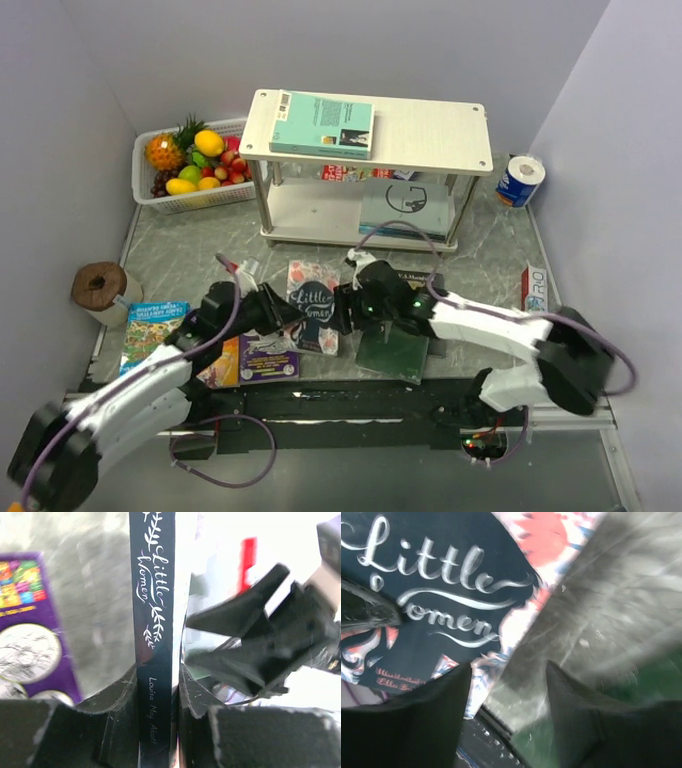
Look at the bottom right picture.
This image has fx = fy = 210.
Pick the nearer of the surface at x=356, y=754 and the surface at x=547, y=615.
The surface at x=356, y=754
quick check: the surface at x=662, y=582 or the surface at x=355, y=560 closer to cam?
The surface at x=355, y=560
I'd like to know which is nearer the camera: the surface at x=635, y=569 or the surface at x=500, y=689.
The surface at x=635, y=569
